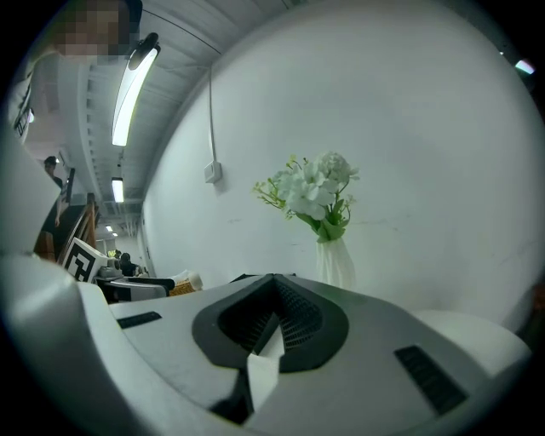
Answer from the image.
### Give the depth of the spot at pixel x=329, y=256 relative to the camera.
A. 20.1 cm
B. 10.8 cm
A

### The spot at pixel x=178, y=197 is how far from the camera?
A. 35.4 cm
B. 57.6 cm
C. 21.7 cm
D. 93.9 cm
D

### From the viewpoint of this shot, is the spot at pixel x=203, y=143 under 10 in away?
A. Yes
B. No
B

